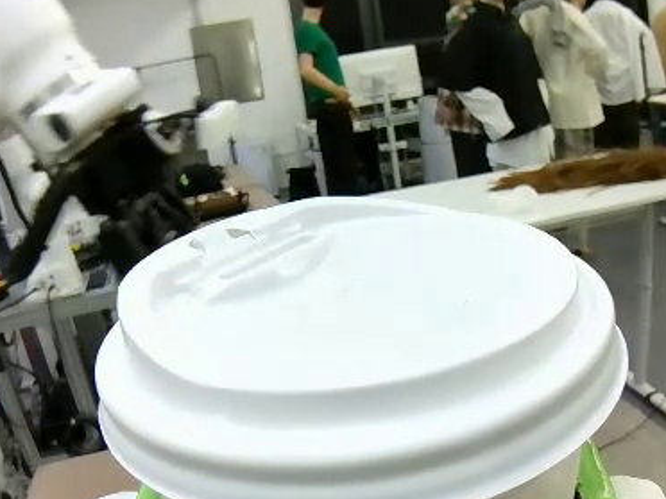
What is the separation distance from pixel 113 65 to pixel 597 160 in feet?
16.887

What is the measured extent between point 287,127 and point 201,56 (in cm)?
112.6

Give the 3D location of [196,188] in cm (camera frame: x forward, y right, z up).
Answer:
(236.7, -50.5, 22.5)

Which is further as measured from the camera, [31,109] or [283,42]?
[283,42]

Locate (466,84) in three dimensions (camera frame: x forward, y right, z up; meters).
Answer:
(2.973, 0.628, 0.778)

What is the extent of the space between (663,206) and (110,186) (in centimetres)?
474.2

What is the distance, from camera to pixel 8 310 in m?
2.034

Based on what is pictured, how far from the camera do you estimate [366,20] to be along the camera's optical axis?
21.390 feet

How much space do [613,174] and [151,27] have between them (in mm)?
5177

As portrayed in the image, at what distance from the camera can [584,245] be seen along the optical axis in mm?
3713

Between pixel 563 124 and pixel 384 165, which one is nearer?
pixel 563 124

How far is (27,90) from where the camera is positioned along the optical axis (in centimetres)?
45.5

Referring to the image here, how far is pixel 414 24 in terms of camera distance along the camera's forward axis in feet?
21.849

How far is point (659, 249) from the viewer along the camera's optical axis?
12.331 ft

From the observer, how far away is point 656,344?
2.712m

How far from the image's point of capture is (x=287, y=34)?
249.02 inches

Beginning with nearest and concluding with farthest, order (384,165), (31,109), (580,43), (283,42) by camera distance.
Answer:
(31,109)
(580,43)
(384,165)
(283,42)

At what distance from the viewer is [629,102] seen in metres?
4.299

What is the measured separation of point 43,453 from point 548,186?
1.963 m

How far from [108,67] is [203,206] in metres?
4.416

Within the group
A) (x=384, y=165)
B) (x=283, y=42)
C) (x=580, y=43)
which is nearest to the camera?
(x=580, y=43)

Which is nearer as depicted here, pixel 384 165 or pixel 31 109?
pixel 31 109

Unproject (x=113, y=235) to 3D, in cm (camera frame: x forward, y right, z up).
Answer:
(48.3, -16.9, 1.1)
